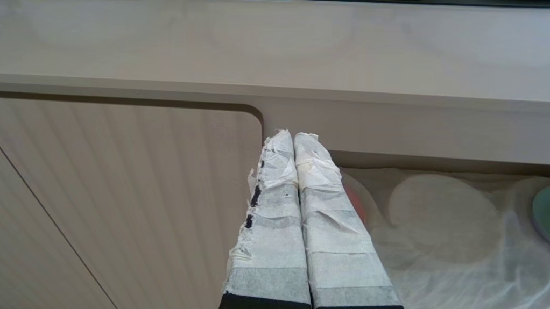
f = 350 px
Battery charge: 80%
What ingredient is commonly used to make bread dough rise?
Yeast
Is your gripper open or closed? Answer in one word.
Closed
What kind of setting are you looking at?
I'm looking at cream-coloured furniture, with a panelled front on the left and an open space holding a few items on the right.
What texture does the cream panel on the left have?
It has a ribbed texture, with parallel ridges running along it.
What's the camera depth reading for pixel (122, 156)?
0.502 meters
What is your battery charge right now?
80%
